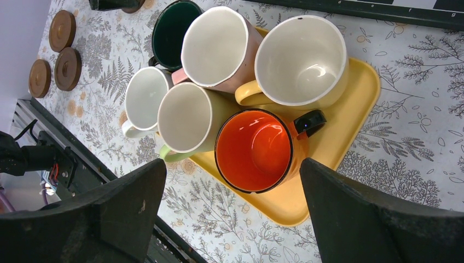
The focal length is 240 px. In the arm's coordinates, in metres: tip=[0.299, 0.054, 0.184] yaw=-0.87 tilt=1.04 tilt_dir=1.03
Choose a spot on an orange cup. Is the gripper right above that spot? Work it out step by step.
Orange cup: at (261, 142)
Going straight down, the gripper lands at: (302, 157)
Gap right in the image ≈ -0.048 m
Gap up in the image ≈ 0.019 m
Image right, in the arm's axes = (cos(yaw), sin(yaw)) = (cos(-0.87), sin(-0.87)) = (0.645, -0.764)
Image up, in the arm's axes = (-sin(yaw), cos(yaw)) = (0.764, 0.645)
Move = gap right * image right + gap up * image up = -0.048 * (0.645, -0.764) + 0.019 * (0.764, 0.645) = (-0.016, 0.049) m
Goal = tip + move = (0.299, 0.054) + (-0.016, 0.049) = (0.283, 0.103) m
Distance to move = sqrt((-0.016)^2 + 0.049^2) = 0.052 m
Lined up (within 0.02 m)? 0.052 >= 0.02, so no
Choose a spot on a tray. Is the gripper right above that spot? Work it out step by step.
Tray: at (280, 203)
Going straight down, the gripper lands at: (302, 157)
Gap right in the image ≈ -0.030 m
Gap up in the image ≈ -0.060 m
Image right, in the arm's axes = (cos(yaw), sin(yaw)) = (cos(-0.87), sin(-0.87)) = (0.645, -0.764)
Image up, in the arm's axes = (-sin(yaw), cos(yaw)) = (0.764, 0.645)
Move = gap right * image right + gap up * image up = -0.030 * (0.645, -0.764) + (-0.060) * (0.764, 0.645) = (-0.065, -0.016) m
Goal = tip + move = (0.299, 0.054) + (-0.065, -0.016) = (0.234, 0.038) m
Distance to move = sqrt((-0.065)^2 + (-0.016)^2) = 0.067 m
Lined up (within 0.02 m)? 0.067 >= 0.02, so no
